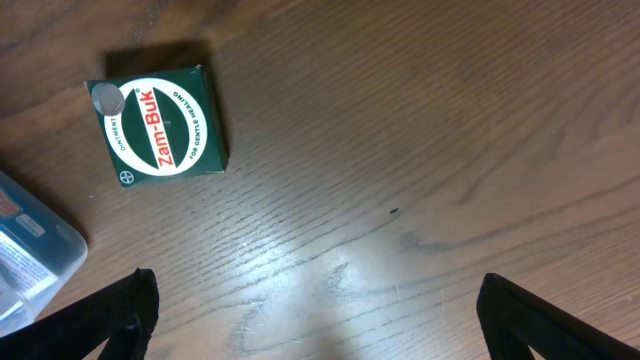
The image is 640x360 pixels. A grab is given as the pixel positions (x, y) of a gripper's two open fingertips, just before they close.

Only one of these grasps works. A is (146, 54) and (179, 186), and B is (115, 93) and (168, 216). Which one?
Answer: A

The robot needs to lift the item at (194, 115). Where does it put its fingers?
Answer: [[171, 47], [179, 190]]

